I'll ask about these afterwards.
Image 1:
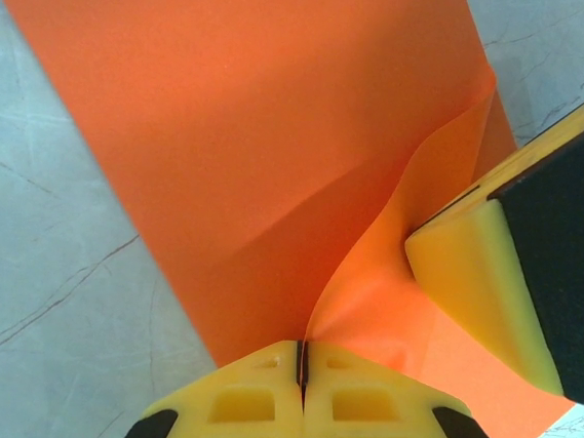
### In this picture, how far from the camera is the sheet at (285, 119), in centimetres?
8.9 centimetres

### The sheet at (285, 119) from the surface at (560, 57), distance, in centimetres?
8.2 centimetres

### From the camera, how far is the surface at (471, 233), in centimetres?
6.6 centimetres

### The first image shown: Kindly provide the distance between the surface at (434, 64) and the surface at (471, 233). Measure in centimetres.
5.2 centimetres

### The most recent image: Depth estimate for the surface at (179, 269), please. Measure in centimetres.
8.6 centimetres

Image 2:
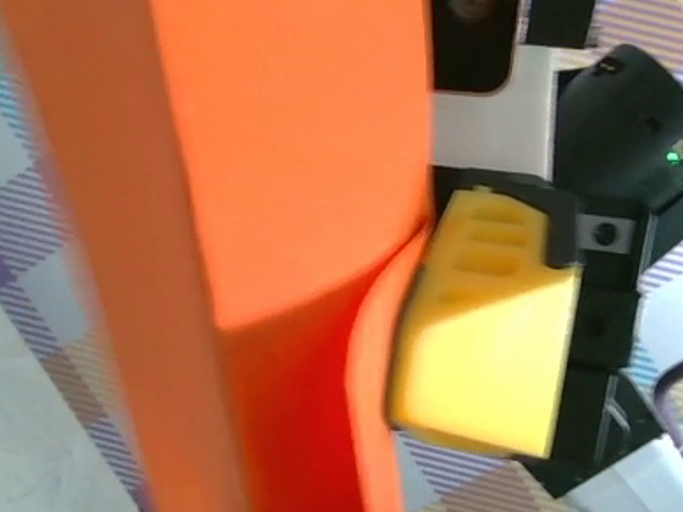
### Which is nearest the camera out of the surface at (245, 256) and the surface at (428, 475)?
the surface at (245, 256)

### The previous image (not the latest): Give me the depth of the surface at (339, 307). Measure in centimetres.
9.5 centimetres

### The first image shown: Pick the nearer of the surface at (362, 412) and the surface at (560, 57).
the surface at (362, 412)

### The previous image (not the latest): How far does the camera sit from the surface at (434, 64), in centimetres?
9.8 centimetres

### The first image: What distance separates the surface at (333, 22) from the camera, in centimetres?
9.0 centimetres

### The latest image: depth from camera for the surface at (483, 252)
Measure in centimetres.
12.2 centimetres

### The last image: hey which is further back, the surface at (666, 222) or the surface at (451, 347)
the surface at (666, 222)

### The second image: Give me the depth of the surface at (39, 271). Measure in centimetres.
73.6 centimetres

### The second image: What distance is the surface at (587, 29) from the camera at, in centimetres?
15.9 centimetres

